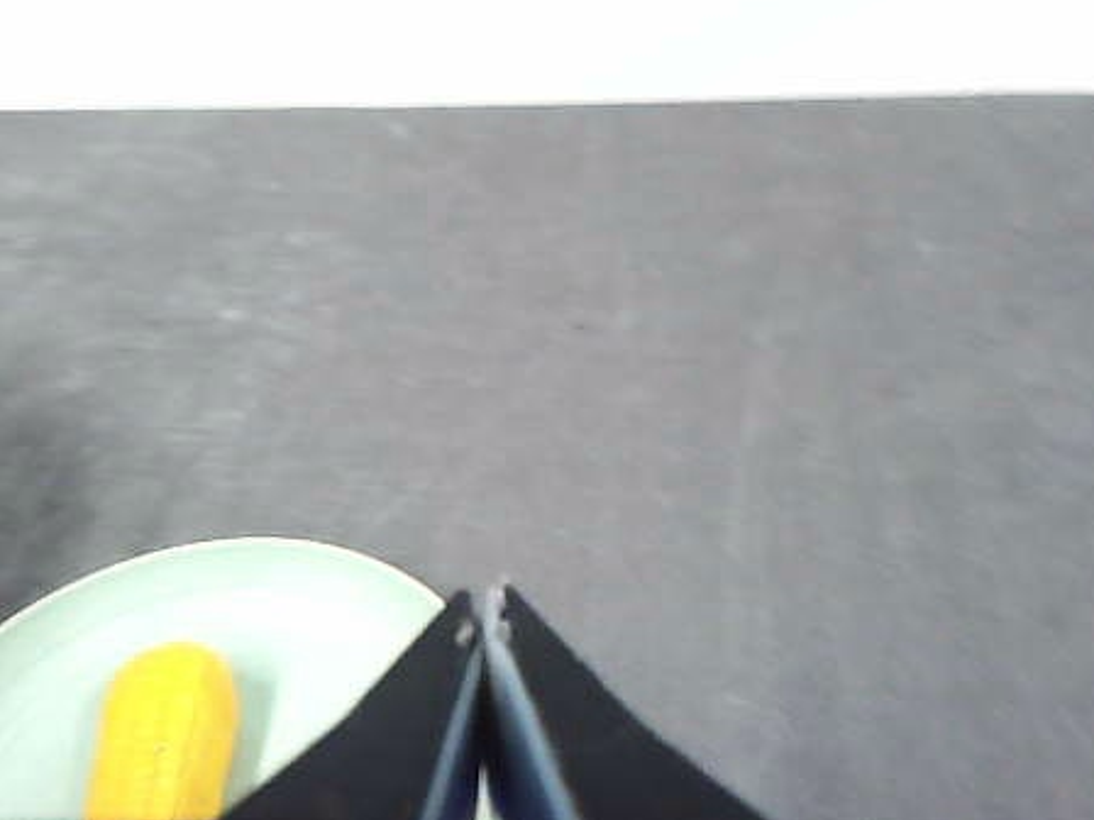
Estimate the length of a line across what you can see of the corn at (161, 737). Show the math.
True span ≈ 4.2 cm
Endpoints: (96, 727), (234, 749)
Span in the image = √((234 − 96)² + (749 − 727)²) = 140 px
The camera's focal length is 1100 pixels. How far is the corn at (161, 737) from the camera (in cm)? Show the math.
Distance = focal length × true span / span in the image = 1100 × 4.2 / 140 = 33.0 cm
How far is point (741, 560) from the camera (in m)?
0.43
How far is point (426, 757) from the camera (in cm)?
8.9
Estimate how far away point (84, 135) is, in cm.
79.1
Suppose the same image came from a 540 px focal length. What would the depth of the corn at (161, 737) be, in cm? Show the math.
Distance = focal length × true span / span in the image = 540 × 4.2 / 140 = 16.2 cm
